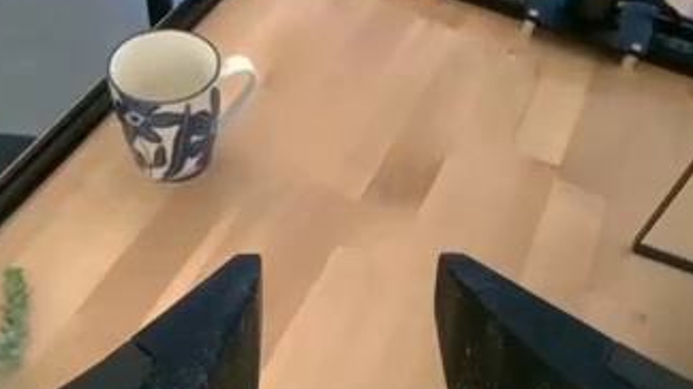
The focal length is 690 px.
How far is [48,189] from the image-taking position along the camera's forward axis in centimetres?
55.9

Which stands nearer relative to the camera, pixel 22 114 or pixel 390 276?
pixel 390 276

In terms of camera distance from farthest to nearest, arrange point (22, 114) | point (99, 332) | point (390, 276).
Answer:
point (22, 114)
point (390, 276)
point (99, 332)

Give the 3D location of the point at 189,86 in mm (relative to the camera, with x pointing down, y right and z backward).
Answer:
(-83, -122, -522)

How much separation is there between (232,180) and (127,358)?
1.734 ft

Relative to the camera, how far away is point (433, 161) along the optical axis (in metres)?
0.631

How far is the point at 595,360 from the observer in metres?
0.074

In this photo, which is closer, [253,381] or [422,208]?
[253,381]

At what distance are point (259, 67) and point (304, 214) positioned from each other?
0.604ft

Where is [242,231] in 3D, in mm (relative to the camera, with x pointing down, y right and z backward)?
(30, -86, -560)

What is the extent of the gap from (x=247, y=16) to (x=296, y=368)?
39.9 cm

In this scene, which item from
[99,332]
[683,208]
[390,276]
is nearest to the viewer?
[99,332]

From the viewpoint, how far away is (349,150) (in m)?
0.629

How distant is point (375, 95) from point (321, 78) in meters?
0.056

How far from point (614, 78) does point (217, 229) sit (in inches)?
17.43

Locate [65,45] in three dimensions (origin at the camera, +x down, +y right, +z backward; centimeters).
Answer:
(-43.3, -82.2, -193.1)

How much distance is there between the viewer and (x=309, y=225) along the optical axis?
57.3 cm

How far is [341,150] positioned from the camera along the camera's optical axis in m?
0.627

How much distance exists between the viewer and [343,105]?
2.175ft

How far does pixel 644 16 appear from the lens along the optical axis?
74.5 centimetres

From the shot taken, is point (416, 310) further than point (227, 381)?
Yes

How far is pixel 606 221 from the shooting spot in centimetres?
61.3

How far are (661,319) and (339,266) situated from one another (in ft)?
0.824
